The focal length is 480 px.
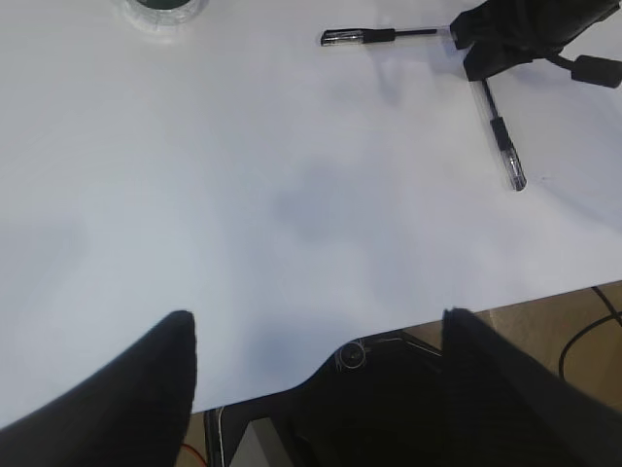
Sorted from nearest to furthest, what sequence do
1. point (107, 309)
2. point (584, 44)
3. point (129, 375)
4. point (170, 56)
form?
1. point (129, 375)
2. point (107, 309)
3. point (170, 56)
4. point (584, 44)

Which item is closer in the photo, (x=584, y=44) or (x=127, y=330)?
(x=127, y=330)

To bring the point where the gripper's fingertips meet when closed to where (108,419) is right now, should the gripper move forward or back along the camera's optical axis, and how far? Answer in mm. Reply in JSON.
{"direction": "back", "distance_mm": 47}

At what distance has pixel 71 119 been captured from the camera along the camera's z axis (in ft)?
1.148

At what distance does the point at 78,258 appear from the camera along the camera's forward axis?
33.5 cm

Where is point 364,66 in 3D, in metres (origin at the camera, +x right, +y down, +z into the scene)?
(0.046, -0.130, 0.414)

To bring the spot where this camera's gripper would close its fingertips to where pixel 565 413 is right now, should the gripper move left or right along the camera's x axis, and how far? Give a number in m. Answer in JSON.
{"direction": "right", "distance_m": 0.037}

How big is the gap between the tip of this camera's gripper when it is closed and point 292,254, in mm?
251

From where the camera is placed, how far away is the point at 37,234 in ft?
1.089

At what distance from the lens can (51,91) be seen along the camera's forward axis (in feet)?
1.148

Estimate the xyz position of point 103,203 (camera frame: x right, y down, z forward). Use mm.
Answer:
(-149, -10, 345)

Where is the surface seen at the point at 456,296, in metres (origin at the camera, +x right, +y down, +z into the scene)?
(0.120, 0.065, 0.397)

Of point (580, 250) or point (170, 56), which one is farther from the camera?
point (580, 250)

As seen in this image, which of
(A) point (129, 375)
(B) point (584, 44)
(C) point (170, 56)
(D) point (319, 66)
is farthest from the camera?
(B) point (584, 44)

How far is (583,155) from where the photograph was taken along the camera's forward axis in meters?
0.452

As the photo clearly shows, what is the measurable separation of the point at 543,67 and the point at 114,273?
421mm

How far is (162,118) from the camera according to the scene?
0.365m

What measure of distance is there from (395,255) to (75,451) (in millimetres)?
341

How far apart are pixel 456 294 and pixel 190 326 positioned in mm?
324

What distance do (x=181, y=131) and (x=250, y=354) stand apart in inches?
6.90

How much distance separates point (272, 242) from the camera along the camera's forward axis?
1.209 ft

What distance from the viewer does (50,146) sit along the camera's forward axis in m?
0.344

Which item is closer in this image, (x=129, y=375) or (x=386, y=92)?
(x=129, y=375)

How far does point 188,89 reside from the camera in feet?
1.227

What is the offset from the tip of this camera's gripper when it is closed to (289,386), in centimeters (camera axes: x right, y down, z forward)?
(-1.9, 9.3, 23.3)

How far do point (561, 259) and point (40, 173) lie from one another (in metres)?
0.427

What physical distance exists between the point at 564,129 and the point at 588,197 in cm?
6.7
